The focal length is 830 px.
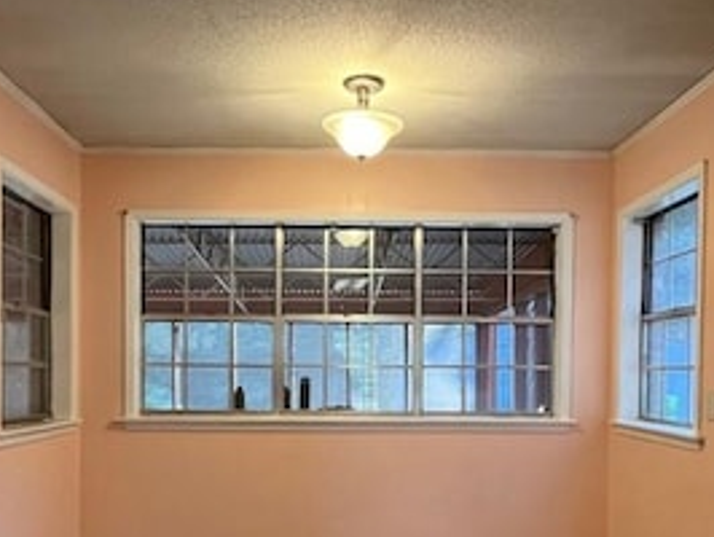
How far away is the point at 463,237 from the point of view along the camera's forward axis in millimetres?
4873

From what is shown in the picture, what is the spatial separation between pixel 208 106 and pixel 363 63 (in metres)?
0.89

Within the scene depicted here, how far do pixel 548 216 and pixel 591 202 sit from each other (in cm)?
25

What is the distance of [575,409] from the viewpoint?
4.62 m

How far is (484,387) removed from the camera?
4.81m

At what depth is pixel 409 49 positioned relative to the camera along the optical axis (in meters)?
3.26

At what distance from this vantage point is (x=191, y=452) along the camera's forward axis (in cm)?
454

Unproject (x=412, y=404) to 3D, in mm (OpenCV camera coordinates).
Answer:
(314, 788, 4731)

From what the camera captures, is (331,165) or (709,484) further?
(331,165)

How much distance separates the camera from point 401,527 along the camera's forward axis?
14.8ft

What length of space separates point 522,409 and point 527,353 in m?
0.33

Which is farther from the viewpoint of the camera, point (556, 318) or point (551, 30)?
point (556, 318)

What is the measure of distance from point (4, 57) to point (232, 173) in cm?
152

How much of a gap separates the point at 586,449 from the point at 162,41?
3063mm

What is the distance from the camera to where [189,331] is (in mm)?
4785

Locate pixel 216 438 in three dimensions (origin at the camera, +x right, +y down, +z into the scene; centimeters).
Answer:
(-79, 96, 456)

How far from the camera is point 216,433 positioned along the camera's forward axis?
4562mm

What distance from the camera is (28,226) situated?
4292 mm

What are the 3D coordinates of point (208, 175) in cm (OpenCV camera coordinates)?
(-83, -49, 472)

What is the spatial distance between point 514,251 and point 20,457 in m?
2.89

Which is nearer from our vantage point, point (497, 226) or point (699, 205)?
point (699, 205)
